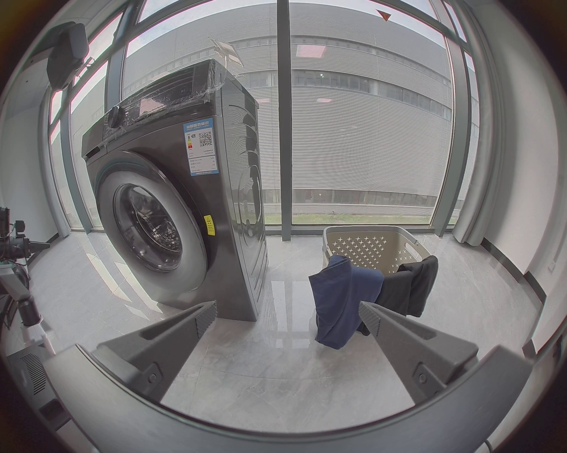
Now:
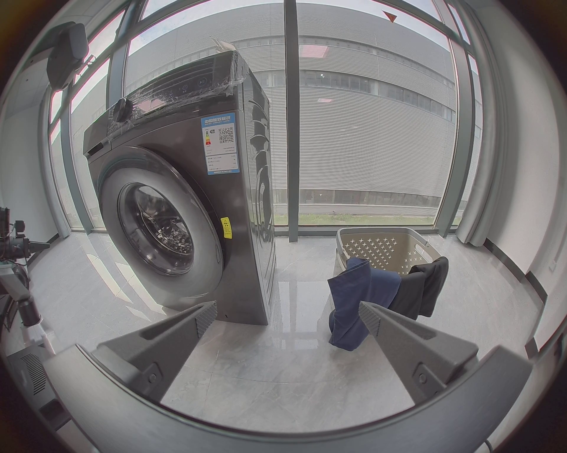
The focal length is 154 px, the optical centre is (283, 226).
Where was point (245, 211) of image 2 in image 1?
[225, 210]
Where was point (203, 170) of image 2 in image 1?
[187, 171]
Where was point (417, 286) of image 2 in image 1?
[404, 285]
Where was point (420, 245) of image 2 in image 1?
[410, 244]
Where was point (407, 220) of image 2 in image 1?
[406, 220]
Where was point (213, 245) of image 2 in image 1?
[197, 242]
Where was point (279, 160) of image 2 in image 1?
[272, 160]
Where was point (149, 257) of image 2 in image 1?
[141, 252]
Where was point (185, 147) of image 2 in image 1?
[171, 151]
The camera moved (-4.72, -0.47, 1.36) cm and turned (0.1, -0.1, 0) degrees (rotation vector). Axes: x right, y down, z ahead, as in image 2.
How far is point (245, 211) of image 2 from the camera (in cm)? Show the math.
Match in image 1: (225, 210)
Lens distortion: small
Corrected for the turn = (225, 210) rotated by (-0.1, 0.1, 0) degrees = (225, 210)
Disparity in x = 225 - 245 = -20 px
Pixels from centre = 225 - 283 = -58 px
Depth = (focal length · move right - pixels from centre · move ahead) / disparity = (154 · (-4.72) - (-58) · 1.36) / (-20) = (-726.88 - (-78.88)) / (-20) = -648 / (-20) = 32.4 cm
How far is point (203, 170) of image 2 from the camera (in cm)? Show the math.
Match in image 1: (187, 171)
Lens distortion: too large to triangulate
Depth ≈ 27.1 cm
